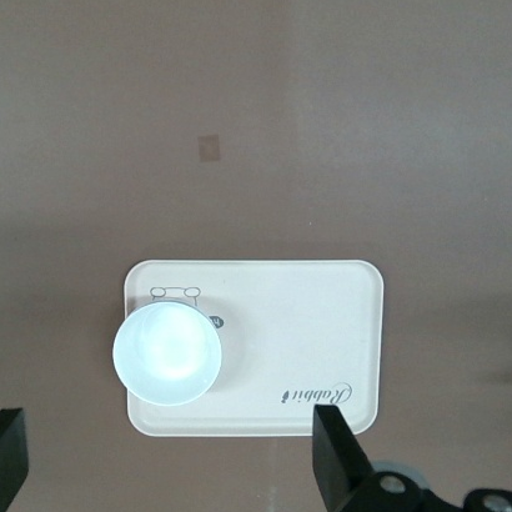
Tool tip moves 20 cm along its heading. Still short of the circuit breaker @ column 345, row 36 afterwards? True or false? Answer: I can't see the circuit breaker here.
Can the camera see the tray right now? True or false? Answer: true
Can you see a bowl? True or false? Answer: true
